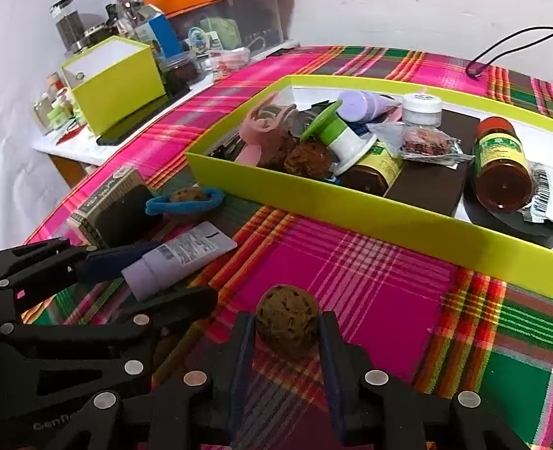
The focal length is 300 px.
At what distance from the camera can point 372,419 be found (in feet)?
0.20

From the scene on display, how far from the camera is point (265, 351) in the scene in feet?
0.44

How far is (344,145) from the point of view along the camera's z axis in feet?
0.52

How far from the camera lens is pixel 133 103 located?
440mm

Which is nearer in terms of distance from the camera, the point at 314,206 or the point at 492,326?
the point at 492,326

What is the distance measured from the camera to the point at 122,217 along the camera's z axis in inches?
7.81

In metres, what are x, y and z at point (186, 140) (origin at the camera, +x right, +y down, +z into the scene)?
(-0.099, -0.093, 0.316)

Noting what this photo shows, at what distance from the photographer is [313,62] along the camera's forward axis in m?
0.43

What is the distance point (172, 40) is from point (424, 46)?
495 mm

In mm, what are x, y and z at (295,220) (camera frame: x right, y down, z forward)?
(12, -3, 189)

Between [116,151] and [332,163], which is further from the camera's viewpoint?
[116,151]

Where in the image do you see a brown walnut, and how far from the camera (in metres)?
(287, 329), 0.112 metres

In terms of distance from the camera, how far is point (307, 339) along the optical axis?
0.367ft

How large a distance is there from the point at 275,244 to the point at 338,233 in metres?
0.04

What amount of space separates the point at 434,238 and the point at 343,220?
0.05m

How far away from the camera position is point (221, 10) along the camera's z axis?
0.46 m

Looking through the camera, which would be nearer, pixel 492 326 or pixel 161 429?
pixel 161 429

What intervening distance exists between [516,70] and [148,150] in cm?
62.0
